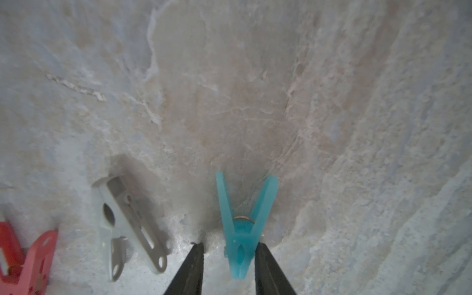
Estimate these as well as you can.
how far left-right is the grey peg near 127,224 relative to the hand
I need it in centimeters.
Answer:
That's 5.1 centimeters left.
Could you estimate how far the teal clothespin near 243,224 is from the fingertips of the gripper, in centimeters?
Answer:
approx 1.9 centimeters
